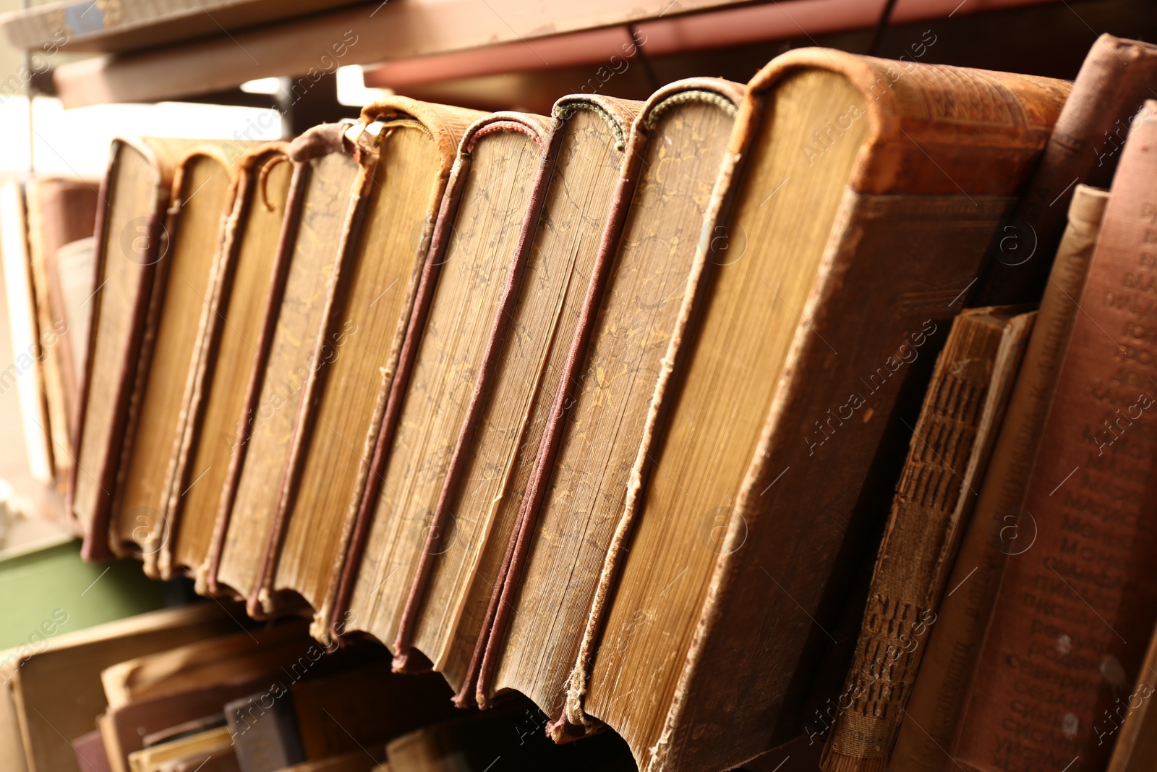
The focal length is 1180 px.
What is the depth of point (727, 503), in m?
0.247
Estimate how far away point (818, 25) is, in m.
0.334
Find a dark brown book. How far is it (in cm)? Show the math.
Position in the image: (603, 393)
Edges: (515, 685), (700, 79)
Apparent size = sqrt((700 - 515)^2 + (685 - 79)^2) = 634 px
True size ≈ 14.5 cm
Distance from the camera = focal length * true size / apparent size = 1180 * 14.5 / 634 = 27.0 cm
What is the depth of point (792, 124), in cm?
23.6
